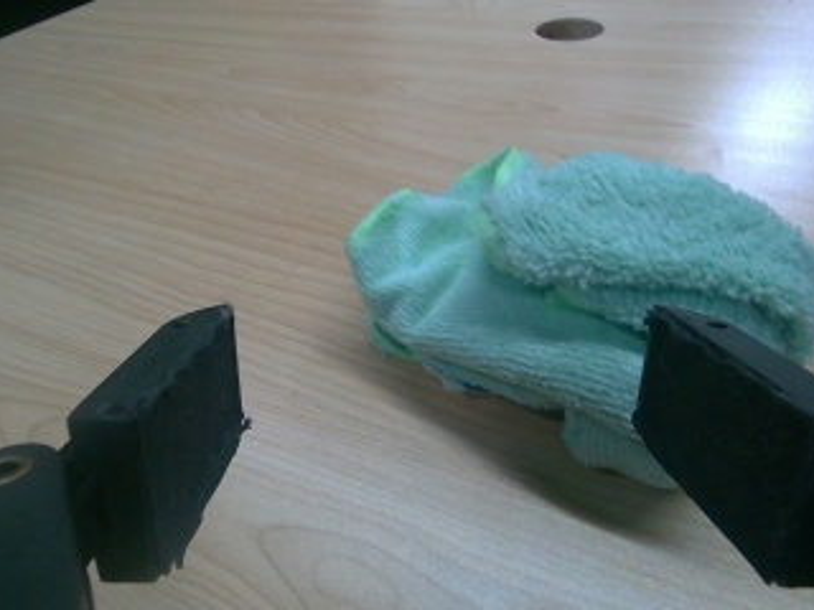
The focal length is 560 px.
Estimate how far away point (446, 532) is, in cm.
15.5
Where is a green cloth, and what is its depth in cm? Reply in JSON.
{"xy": [517, 268], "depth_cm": 16.3}
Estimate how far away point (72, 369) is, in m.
0.22
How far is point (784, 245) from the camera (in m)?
0.14
